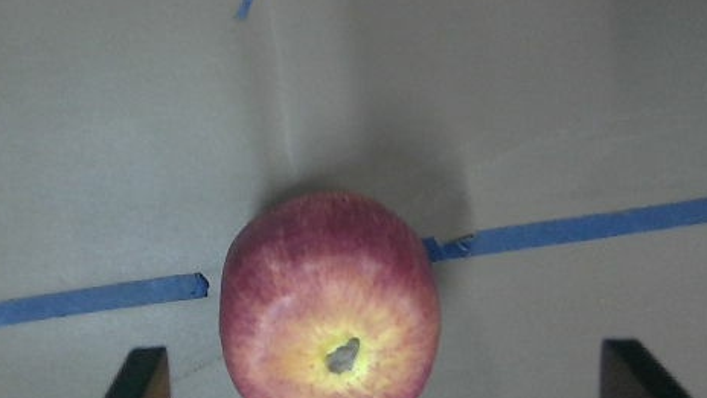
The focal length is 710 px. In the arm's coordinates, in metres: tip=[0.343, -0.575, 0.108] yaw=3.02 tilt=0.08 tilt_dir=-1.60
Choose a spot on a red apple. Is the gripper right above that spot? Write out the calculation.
Red apple: pixel (329, 302)
Going straight down, the gripper lands at: (369, 291)
Error right in the image ≈ -0.012 m
Error up in the image ≈ -0.002 m
Image right, in the arm's axes = (cos(yaw), sin(yaw)) = (cos(3.02), sin(3.02)) = (-0.993, 0.121)
Image up, in the arm's axes = (-sin(yaw), cos(yaw)) = (-0.121, -0.993)
Move = error right × image right + error up × image up = -0.012 × (-0.993, 0.121) + (-0.002) × (-0.121, -0.993) = (0.012, 0.001) m
Target = tip + move = (0.343, -0.575) + (0.012, 0.001) = (0.355, -0.574) m
Distance to move = √(0.012² + 0.001²) = 0.012 m
Lined up (within 0.02 m)? 0.012 < 0.02, so yes
